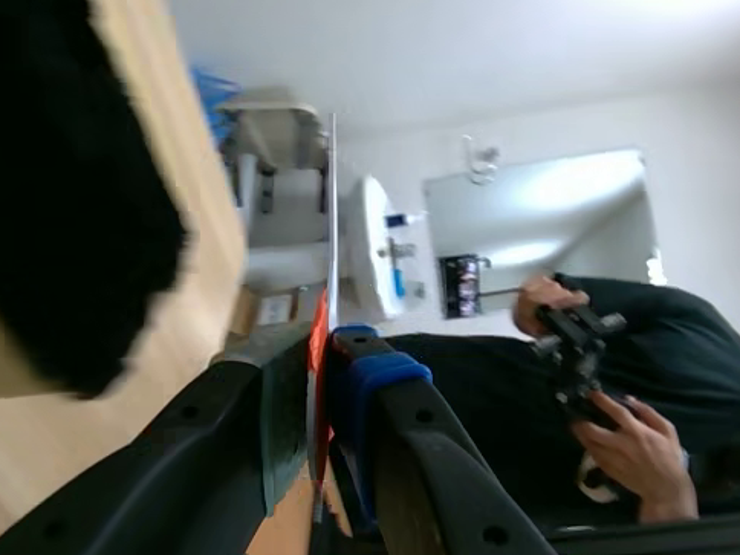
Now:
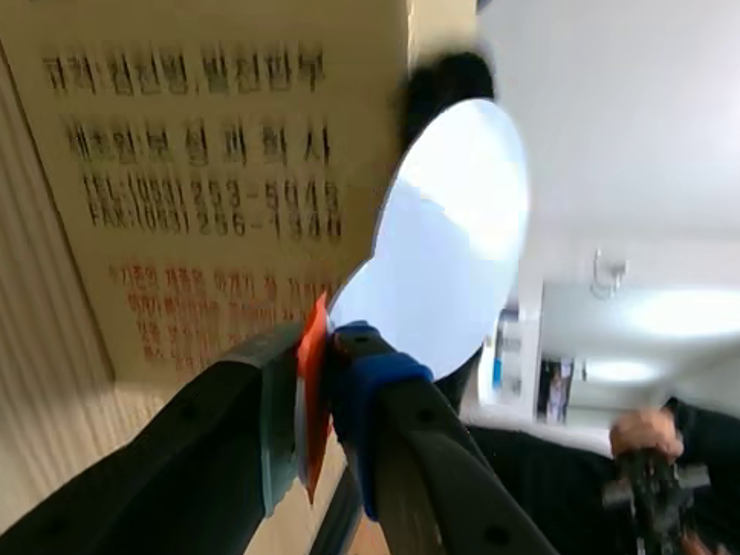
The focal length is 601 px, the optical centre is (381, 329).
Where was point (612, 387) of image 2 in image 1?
[511, 269]
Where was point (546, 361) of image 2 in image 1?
[444, 258]
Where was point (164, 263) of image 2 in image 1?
out of view
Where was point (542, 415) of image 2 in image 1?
[453, 310]
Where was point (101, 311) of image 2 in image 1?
out of view
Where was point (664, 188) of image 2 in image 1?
[518, 63]
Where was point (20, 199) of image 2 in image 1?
out of view
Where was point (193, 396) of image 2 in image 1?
on the gripper
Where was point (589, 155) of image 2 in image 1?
[438, 40]
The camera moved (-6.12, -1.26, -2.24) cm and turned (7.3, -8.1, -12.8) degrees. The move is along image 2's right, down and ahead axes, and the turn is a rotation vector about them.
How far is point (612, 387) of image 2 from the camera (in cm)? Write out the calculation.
In image 1: (511, 269)
Lens distortion: small
With the camera's turn undone = (511, 269) rotated by (-7.3, 8.1, 12.8) degrees = (604, 386)
Shift in x = 604 − 612 = -8 px, too small to triangulate
Estimated depth ≈ 286.0 cm
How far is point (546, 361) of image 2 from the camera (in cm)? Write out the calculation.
In image 1: (444, 258)
Lens distortion: small
With the camera's turn undone = (444, 258) rotated by (-7.3, 8.1, 12.8) degrees = (537, 359)
Shift in x = 537 − 546 = -9 px, too small to triangulate
Estimated depth ≈ 287.9 cm
